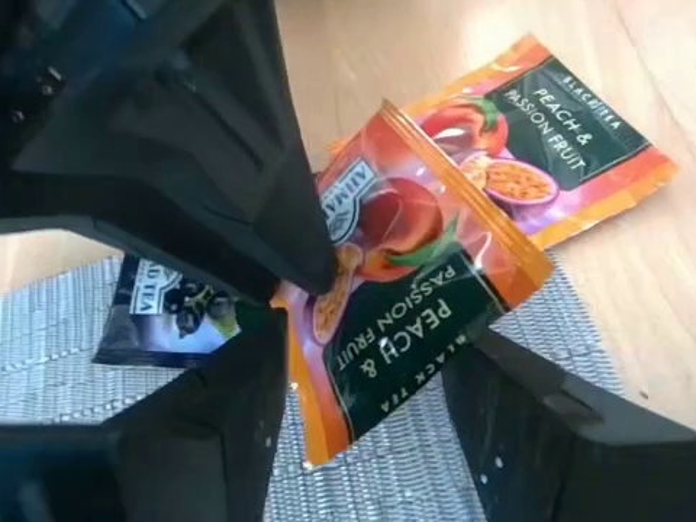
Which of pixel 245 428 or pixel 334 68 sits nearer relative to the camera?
pixel 245 428

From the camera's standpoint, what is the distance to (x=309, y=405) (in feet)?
0.37

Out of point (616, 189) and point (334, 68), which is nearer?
point (616, 189)

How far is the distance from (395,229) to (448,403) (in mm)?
40

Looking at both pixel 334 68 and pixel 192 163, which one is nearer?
pixel 192 163

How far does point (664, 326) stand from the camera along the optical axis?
114mm

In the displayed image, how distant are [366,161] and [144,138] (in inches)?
2.36

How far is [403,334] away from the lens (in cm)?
10.1

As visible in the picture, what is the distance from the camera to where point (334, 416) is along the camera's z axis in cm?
10.7

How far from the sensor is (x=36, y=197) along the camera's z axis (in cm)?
10.2

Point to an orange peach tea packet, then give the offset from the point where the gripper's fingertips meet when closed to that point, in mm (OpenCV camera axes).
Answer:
(416,296), offset (10, -11, -8)

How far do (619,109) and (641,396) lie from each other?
8.0cm

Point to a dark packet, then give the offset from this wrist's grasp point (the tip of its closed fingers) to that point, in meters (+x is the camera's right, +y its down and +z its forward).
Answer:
(171,313), offset (-0.061, -0.002, 0.039)

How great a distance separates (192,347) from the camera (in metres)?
0.14

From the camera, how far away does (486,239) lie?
0.10 m

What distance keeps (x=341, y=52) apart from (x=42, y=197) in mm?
120

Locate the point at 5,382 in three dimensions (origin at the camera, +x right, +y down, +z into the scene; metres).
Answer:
(-0.125, 0.044, 0.163)

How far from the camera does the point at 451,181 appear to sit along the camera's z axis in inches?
4.17

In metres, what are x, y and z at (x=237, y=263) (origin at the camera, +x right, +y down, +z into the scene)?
(-0.031, 0.001, 0.129)
